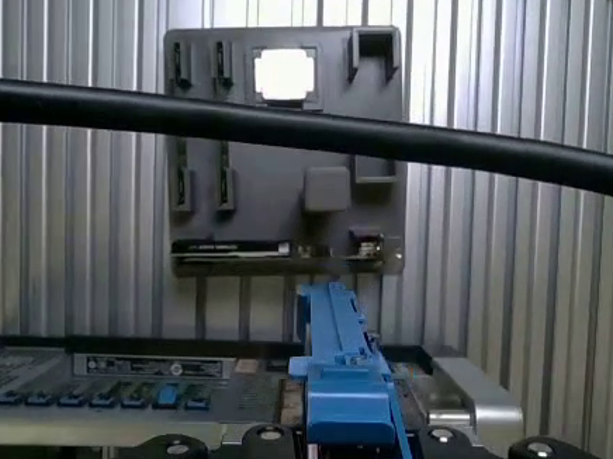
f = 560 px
Please report the distance between the lens and the spot at (37, 337).
Answer: Somewhere near 18.9 inches.
How far off is the spot at (336, 274) from whoever took this picture?
Answer: The camera is 19.5 inches from the spot at (336, 274).
The spot at (37, 337) and the spot at (21, 344): distance?
Answer: Estimated: 0.6 inches.
Where along the depth axis is the spot at (409, 454), counting from the camera?
Answer: 4.3 inches or so.
What depth does the camera see the spot at (56, 28) at?
Answer: 19.1 inches or so.
distance camera the spot at (21, 344)
Answer: Looks like 18.8 inches.
What's the camera depth reading for the spot at (14, 268)?
Answer: 19.0 inches.
Estimate the camera's range to the spot at (37, 200).
Answer: I'd say 19.1 inches.
